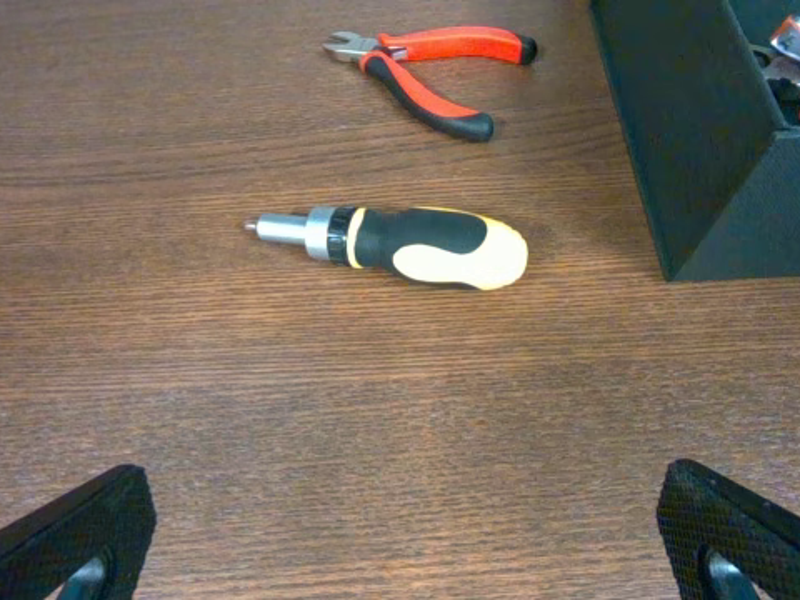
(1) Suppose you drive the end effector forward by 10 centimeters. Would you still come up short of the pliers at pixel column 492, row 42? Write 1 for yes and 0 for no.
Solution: 1
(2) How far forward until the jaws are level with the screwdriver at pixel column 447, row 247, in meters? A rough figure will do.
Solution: 0.11 meters
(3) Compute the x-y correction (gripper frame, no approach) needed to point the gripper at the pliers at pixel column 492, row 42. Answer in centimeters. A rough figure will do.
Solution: right: 4 centimeters and up: 7 centimeters
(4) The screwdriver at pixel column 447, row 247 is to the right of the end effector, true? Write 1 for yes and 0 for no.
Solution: 1
